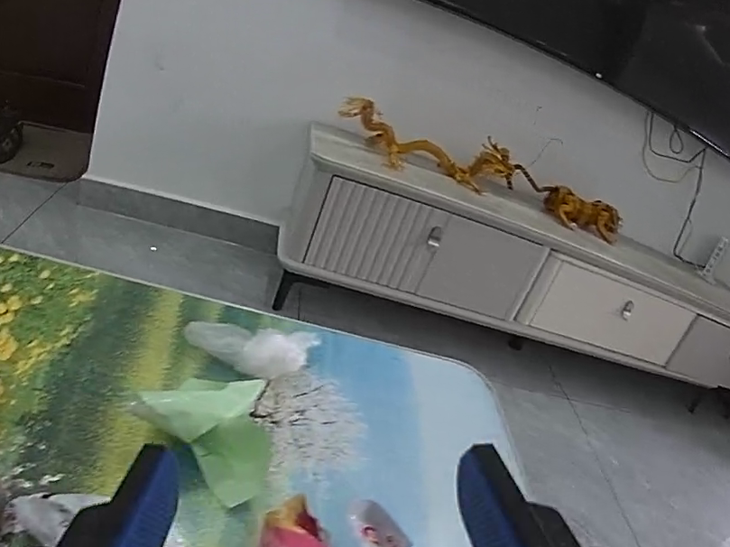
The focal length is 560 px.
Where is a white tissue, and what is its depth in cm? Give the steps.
Position in the image: (259, 353)
Edges: (195, 346), (306, 358)
Apparent size = √((306 - 195)² + (358 - 346)²) = 112 px
Physical size ≈ 8.3 cm
Depth = focal length · physical size / apparent size = 560 · 8.3 / 112 = 41.5 cm
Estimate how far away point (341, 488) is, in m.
0.341
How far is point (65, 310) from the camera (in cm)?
40.2
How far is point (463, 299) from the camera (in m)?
1.369
